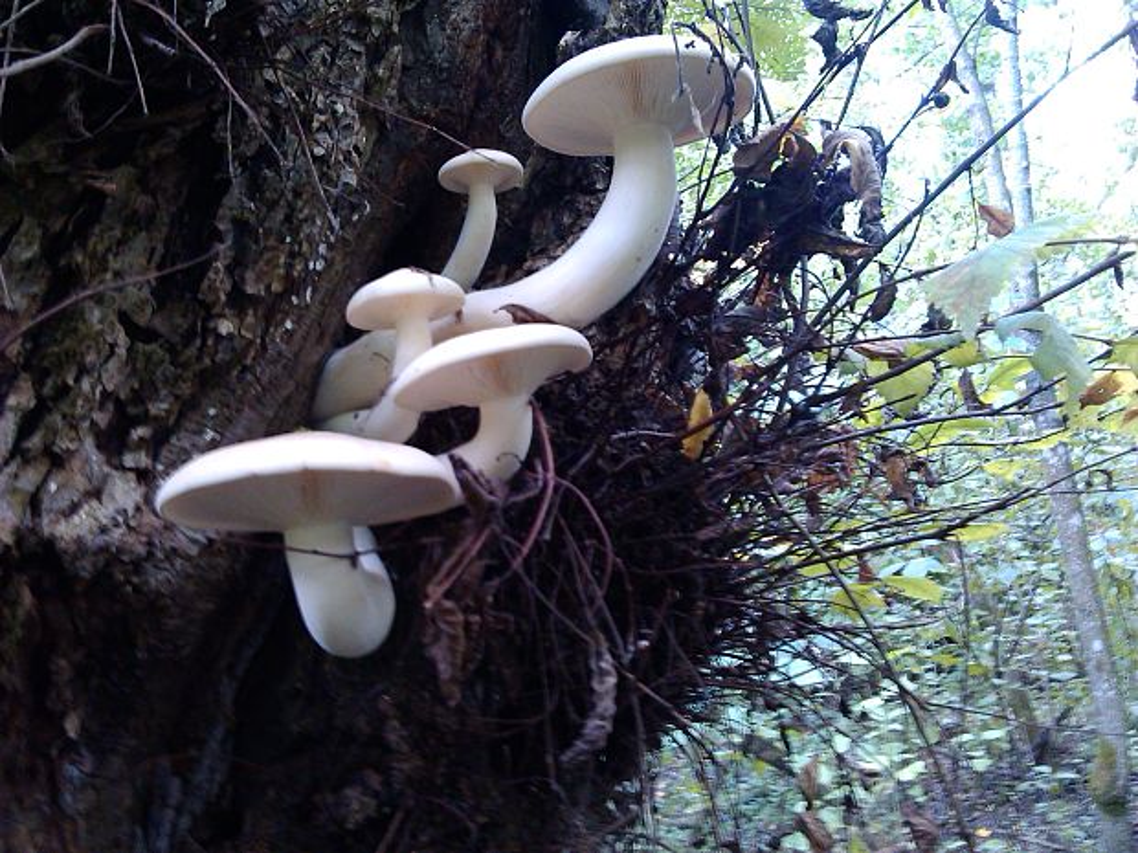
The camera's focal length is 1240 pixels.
- the spot at (234, 188) further from lens than the dead leaf at (597, 707)
Reply YES or NO.
- YES.
- Which object, the spot at (628, 186) or the mushroom cap at (305, 483), has more distance to the camera?
- The spot at (628, 186) is further.
- Estimate how far the dead leaf at (597, 707) lies from the green leaf at (993, 270) in the physical scene. [cm]
- It's about 20.0 centimeters.
- What's the distance from my viewpoint to the green leaf at (993, 270) in cm?
- About 42.1 centimeters.
- At what distance from the camera does the spot at (144, 123) appear in cm?
- 42.3 centimeters or so.
- Measure the mushroom cap at (305, 483) to the spot at (628, 186), straight line. [cm]
- It comes to 19.7 centimeters.
- Say whether the spot at (35, 158) is located less than 17 centimeters from the camera that shot this. Reply YES or NO.
- NO.
